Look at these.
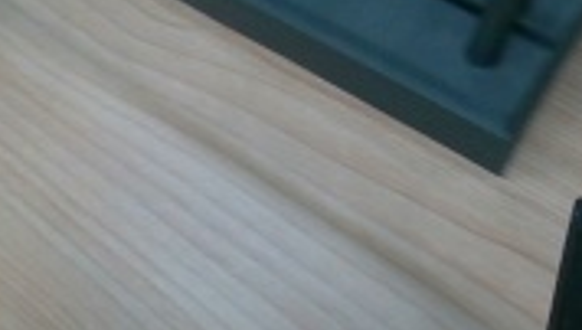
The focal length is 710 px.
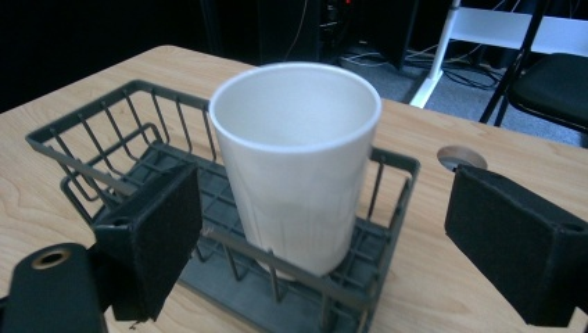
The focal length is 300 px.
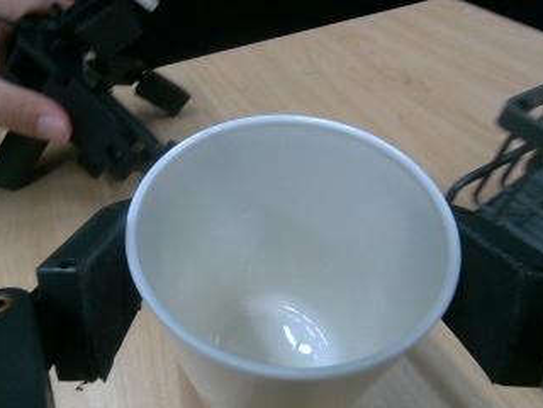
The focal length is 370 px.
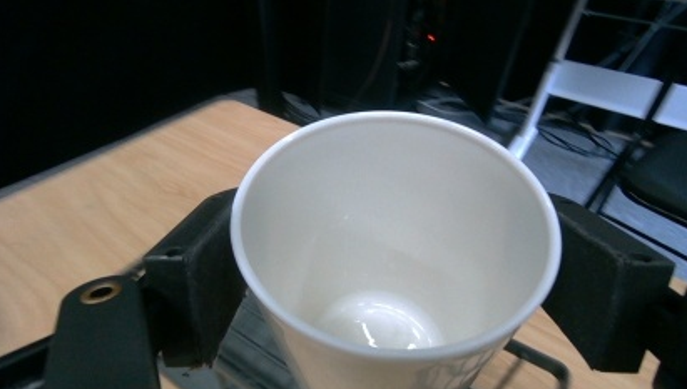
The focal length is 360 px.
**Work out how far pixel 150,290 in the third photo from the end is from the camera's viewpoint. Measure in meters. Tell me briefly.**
Roughly 0.066 m.

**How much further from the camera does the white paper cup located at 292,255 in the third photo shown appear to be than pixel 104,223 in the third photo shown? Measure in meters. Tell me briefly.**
0.062 m farther.

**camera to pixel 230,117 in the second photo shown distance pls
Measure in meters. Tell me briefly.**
Approximately 0.142 m.

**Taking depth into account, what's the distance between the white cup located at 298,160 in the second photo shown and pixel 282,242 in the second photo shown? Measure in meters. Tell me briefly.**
Estimated: 0.054 m.

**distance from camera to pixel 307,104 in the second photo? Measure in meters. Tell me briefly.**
I'd say 0.162 m.

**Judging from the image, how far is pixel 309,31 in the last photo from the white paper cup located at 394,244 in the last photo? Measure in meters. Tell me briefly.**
Best guess: 1.354 m.

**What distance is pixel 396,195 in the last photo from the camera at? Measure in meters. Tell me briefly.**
About 0.123 m from the camera.

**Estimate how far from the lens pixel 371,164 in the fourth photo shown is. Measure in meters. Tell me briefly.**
0.115 m, roughly.

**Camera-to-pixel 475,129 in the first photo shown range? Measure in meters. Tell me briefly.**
I'd estimate 0.188 m.

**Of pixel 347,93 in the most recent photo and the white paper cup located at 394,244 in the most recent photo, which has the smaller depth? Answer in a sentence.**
The closer one is the white paper cup located at 394,244 in the most recent photo.

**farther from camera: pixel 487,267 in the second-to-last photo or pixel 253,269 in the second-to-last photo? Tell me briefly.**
pixel 253,269 in the second-to-last photo

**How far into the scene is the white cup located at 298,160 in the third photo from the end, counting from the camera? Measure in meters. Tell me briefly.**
Somewhere near 0.105 m.

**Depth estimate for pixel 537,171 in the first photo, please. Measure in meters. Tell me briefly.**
I'd say 0.196 m.

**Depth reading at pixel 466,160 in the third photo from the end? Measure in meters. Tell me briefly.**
I'd estimate 0.340 m.

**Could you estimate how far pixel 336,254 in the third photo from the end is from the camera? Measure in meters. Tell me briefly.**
Looks like 0.160 m.

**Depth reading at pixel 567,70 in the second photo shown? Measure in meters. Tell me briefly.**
The depth is 0.824 m.

